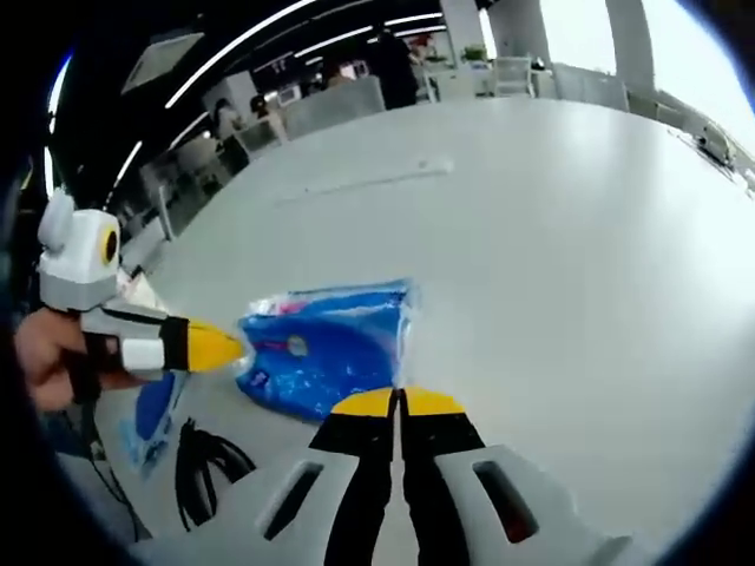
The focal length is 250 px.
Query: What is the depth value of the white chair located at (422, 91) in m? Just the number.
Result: 2.191
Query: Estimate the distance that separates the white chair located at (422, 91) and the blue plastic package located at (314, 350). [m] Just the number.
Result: 2.940
